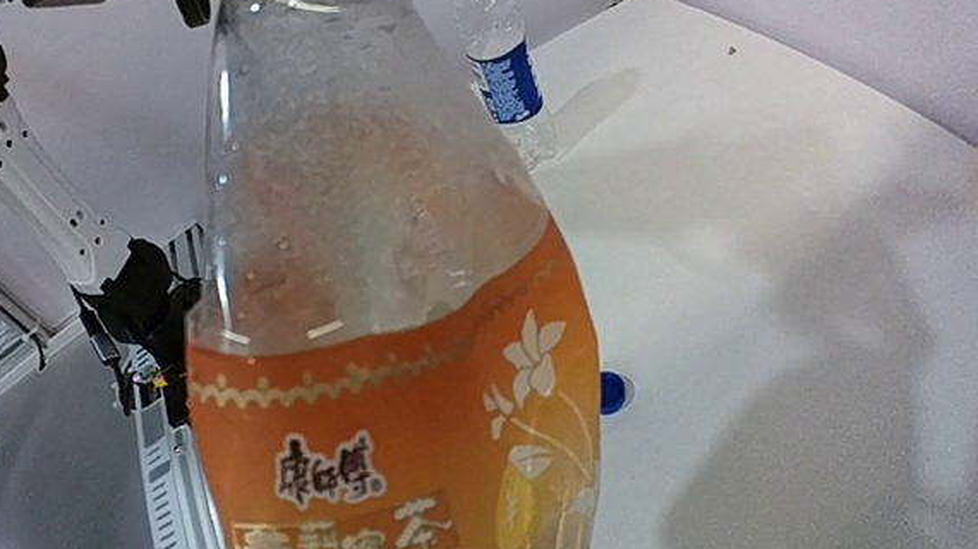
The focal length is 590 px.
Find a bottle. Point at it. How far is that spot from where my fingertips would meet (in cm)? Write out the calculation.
Where the fingertips would meet: pixel (438, 548), depth ≈ 9.3 cm
Bottle: pixel (488, 12), depth ≈ 47.7 cm
Ahead = object depth - fingertip depth = 47.7 - 9.3 = 38.4 cm
Right of the fingertips ≈ 4.8 cm
Down from the fingertips ≈ -25.4 cm
Total distance = √(ahead² + right² + down²) = √(38.4² + 4.8² + (-25.4)²) = 46.3 cm
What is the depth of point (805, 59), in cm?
56.2
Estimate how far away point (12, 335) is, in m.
0.78
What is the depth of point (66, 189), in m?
0.43
